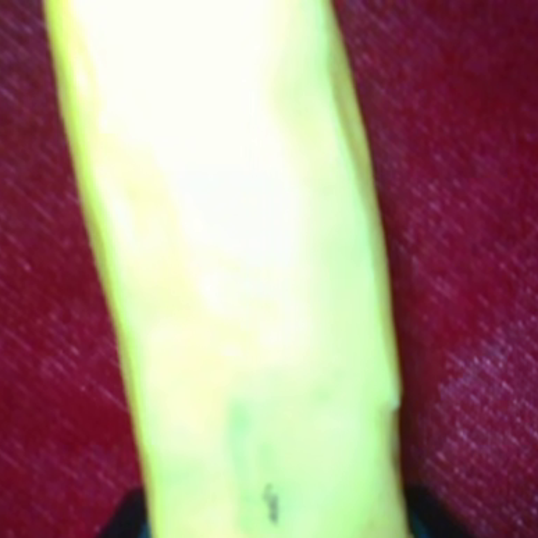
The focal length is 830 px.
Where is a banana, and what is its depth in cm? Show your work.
Position in the image: (210, 114)
Edge pixels: (120, 354), (389, 301)
Size in the image = sqrt((389 - 120)^2 + (354 - 301)^2) = 274 px
Physical size ≈ 3.2 cm
Depth = focal length * physical size / size in the image = 830 * 3.2 / 274 = 9.7 cm
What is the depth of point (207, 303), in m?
0.092
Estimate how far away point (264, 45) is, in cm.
9.2
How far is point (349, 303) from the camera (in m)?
0.095
